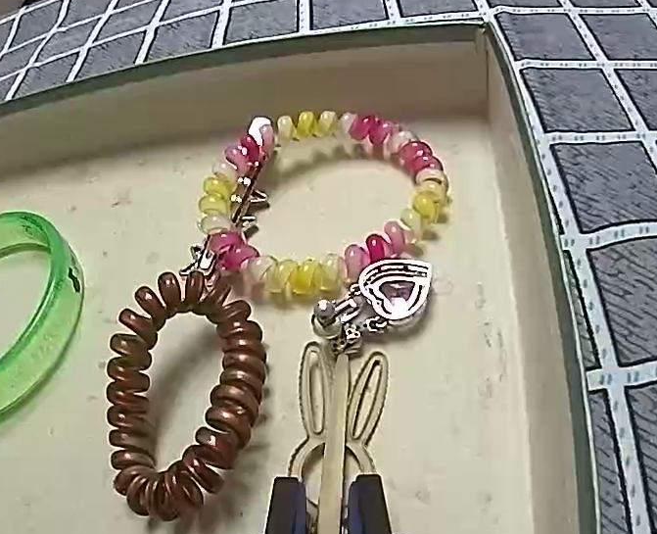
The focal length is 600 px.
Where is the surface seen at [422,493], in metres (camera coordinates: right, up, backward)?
(0.021, -0.050, -0.127)

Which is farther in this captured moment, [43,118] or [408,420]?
[43,118]

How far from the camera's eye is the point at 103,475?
5.56 inches

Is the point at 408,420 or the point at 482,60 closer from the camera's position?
the point at 408,420

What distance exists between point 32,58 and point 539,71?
27.0cm

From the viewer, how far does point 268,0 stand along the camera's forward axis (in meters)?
0.28

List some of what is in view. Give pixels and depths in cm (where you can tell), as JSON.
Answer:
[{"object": "brown spiral tie", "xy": [132, 402]}, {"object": "silver heart charm", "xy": [398, 288], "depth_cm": 15.4}]

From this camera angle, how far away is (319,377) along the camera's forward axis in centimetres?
14.8

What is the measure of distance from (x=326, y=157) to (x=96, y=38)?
184 mm

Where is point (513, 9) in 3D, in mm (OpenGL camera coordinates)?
(81, 116, -241)

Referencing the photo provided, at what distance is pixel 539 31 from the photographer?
229mm

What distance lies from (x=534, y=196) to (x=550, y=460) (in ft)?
0.20

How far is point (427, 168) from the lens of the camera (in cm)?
17.7

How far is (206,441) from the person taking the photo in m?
0.12

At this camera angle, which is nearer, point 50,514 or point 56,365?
point 50,514

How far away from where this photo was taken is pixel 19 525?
5.35 inches

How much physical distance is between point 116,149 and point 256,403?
131mm

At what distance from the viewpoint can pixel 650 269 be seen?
15.3 cm
